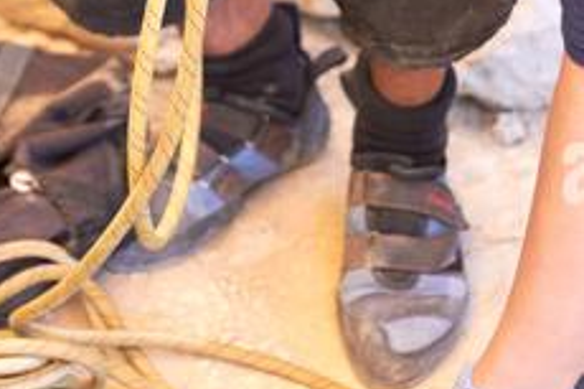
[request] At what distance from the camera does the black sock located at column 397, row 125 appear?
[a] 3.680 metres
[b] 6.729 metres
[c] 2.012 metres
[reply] c
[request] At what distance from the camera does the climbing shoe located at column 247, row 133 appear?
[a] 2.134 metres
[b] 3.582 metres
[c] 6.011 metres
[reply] a
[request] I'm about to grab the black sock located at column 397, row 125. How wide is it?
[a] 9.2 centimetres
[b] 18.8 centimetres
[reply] a
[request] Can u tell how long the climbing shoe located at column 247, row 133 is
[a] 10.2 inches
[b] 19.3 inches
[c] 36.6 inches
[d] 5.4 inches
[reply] a
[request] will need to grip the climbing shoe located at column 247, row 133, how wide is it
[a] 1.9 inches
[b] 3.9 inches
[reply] b
